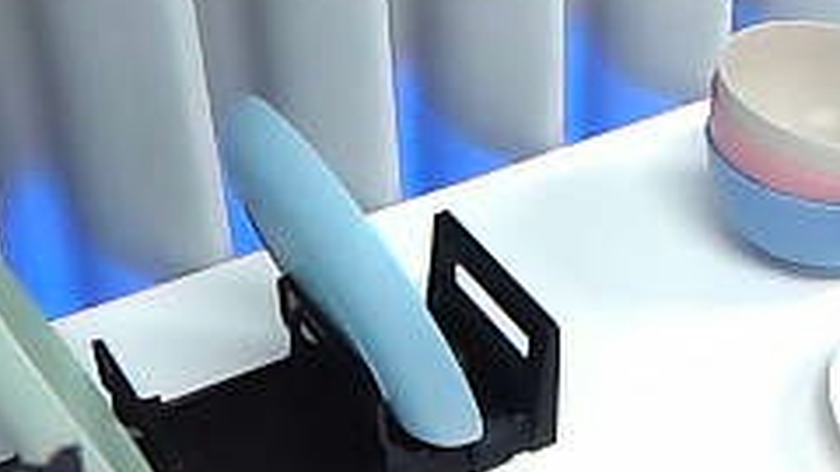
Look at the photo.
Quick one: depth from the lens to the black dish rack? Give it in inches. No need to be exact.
31 in.

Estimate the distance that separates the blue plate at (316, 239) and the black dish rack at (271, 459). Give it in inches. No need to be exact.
6 in.

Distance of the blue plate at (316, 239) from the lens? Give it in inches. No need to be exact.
28 in.

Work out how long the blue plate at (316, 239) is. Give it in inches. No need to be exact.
8 in.

